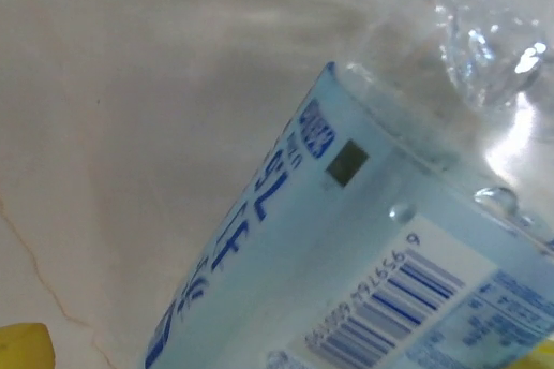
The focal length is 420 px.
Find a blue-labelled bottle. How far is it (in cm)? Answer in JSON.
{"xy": [409, 239], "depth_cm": 5.9}
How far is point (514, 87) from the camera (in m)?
0.10
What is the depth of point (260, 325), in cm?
7.2
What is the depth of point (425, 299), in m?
0.06
